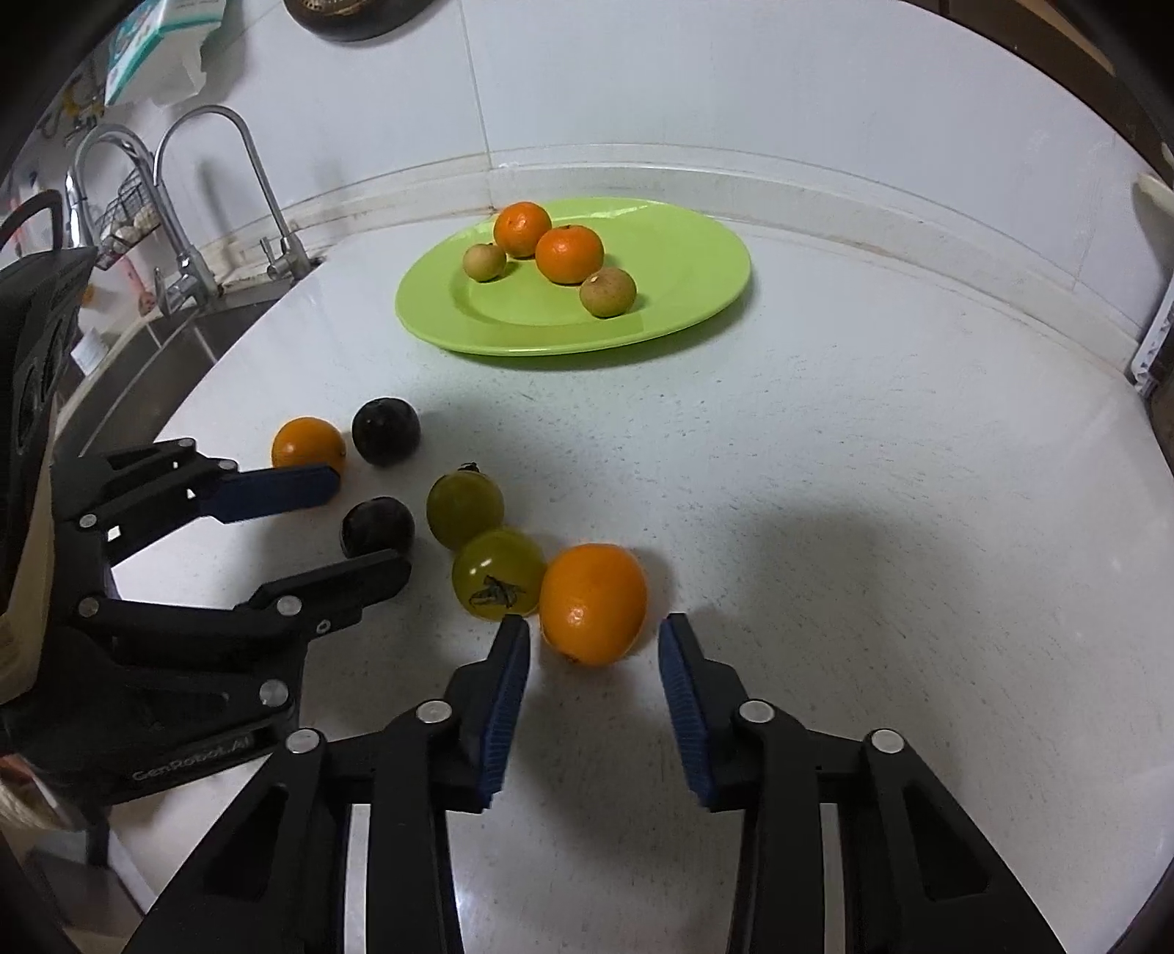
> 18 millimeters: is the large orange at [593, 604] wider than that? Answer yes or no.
yes
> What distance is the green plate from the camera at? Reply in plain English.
The green plate has a depth from the camera of 243 millimeters.
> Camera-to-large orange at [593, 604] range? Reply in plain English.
From the lens, the large orange at [593, 604] is about 113 millimeters away.
